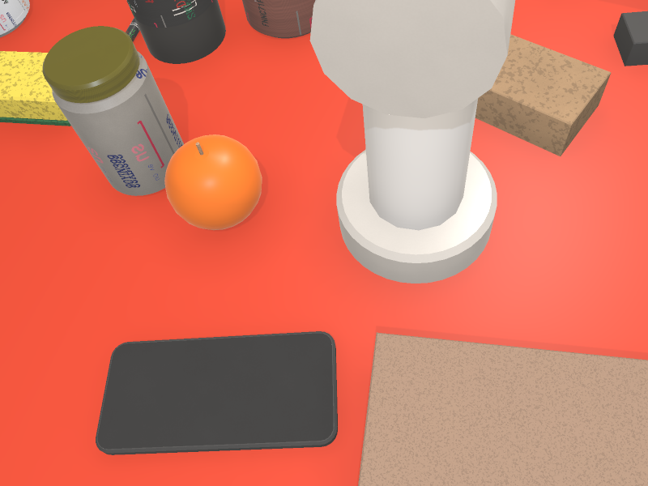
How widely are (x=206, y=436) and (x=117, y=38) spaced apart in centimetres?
26.1

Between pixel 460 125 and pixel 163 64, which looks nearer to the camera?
pixel 460 125

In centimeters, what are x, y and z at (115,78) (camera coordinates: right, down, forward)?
(-13.2, -10.4, 37.6)

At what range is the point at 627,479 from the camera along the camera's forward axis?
0.912 feet

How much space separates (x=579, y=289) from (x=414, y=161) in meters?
0.15

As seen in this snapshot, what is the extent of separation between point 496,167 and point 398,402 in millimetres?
216

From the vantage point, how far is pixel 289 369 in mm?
370

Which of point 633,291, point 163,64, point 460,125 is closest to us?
point 460,125

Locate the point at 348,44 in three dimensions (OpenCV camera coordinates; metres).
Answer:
(0.010, -0.084, 0.252)

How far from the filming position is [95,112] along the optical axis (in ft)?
1.26

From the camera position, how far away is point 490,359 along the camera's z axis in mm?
316

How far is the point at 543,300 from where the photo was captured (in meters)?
0.39

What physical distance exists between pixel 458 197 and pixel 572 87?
141mm

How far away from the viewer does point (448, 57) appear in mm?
245

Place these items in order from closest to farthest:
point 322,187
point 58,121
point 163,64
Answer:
1. point 322,187
2. point 58,121
3. point 163,64

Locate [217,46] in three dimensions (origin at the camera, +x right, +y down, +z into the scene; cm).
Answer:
(-9.9, -18.2, 55.3)

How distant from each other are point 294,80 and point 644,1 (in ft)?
1.04

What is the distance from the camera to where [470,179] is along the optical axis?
0.40 metres

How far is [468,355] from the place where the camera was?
0.32 meters

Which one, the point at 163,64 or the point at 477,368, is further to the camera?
the point at 163,64

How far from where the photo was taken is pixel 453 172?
343 millimetres
